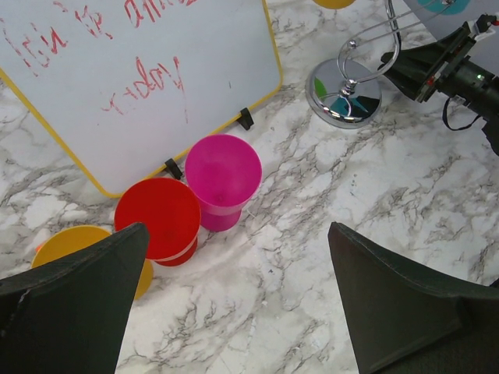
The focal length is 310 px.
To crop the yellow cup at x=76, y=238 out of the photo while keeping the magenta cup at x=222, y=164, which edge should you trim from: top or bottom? Bottom.
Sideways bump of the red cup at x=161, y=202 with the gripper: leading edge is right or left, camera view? Left.
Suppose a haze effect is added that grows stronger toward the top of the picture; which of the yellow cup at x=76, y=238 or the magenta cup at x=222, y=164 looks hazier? The magenta cup.
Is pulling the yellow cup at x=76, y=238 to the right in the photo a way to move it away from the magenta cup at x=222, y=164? No.
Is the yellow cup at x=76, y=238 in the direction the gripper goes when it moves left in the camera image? Yes.
